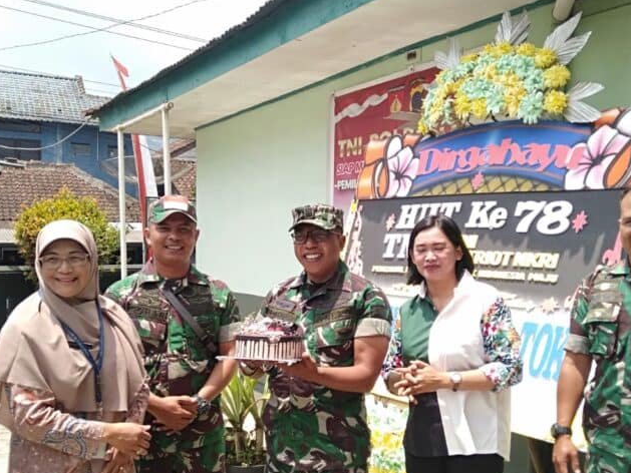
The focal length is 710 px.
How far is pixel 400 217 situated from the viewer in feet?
13.2

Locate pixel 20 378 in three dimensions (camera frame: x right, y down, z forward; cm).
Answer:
(-86, 41, 208)

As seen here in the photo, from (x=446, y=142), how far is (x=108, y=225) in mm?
12318

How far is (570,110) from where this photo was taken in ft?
10.7

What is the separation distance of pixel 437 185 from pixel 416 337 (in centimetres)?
139

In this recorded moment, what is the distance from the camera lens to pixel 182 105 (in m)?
7.87

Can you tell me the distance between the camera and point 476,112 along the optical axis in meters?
3.59

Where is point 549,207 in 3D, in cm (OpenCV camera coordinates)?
(107, -13, 322)

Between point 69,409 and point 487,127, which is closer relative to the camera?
point 69,409

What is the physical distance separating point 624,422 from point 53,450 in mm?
1866

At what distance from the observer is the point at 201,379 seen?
9.44 feet

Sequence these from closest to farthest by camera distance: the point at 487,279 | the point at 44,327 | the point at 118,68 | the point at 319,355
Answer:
the point at 44,327
the point at 319,355
the point at 487,279
the point at 118,68

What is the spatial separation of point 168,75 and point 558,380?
5881 millimetres

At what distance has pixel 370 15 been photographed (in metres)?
4.71

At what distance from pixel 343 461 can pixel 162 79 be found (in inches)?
235

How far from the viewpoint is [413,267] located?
2720mm

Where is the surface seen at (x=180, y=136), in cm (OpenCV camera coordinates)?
(-182, -134, 975)

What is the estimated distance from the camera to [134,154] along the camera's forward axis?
1034 centimetres

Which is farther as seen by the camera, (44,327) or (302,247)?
(302,247)

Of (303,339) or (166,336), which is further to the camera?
(166,336)

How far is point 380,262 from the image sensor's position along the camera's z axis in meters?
4.14

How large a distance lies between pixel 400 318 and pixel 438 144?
1.44 metres

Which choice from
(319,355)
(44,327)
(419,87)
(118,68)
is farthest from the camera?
(118,68)
